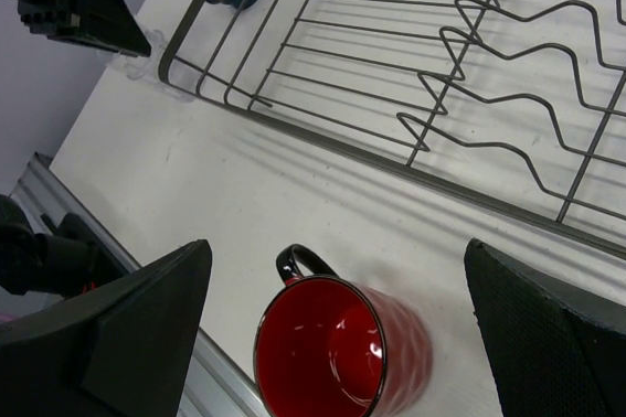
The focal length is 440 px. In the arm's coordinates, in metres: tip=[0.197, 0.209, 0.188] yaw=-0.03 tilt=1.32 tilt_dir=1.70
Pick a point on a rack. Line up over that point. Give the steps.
Rack: pixel (496, 65)
Where the gripper would land: (471, 302)
Error right in the picture ≈ 0.041 m
Error up in the picture ≈ 0.173 m
Picture right, in the arm's axes = (cos(yaw), sin(yaw)) = (cos(-0.03), sin(-0.03)) = (1.000, -0.030)
Picture up, in the arm's axes = (-sin(yaw), cos(yaw)) = (0.030, 1.000)
Move = error right × picture right + error up × picture up = 0.041 × (1.000, -0.030) + 0.173 × (0.030, 1.000) = (0.046, 0.172) m
Target = tip + move = (0.197, 0.209) + (0.046, 0.172) = (0.243, 0.381) m
Length of the move = √(0.046² + 0.172²) = 0.178 m
Lined up already (within 0.02 m)? 0.178 ≥ 0.02, so no
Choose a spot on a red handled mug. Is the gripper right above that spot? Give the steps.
Red handled mug: pixel (343, 354)
Where the gripper would land: (471, 302)
Error right in the picture ≈ -0.087 m
Error up in the picture ≈ -0.032 m
Picture right, in the arm's axes = (cos(yaw), sin(yaw)) = (cos(-0.03), sin(-0.03)) = (1.000, -0.030)
Picture up, in the arm's axes = (-sin(yaw), cos(yaw)) = (0.030, 1.000)
Move = error right × picture right + error up × picture up = -0.087 × (1.000, -0.030) + (-0.032) × (0.030, 1.000) = (-0.088, -0.029) m
Target = tip + move = (0.197, 0.209) + (-0.088, -0.029) = (0.109, 0.180) m
Length of the move = √((-0.088)² + (-0.029)²) = 0.093 m
Lined up (within 0.02 m)? 0.093 ≥ 0.02, so no
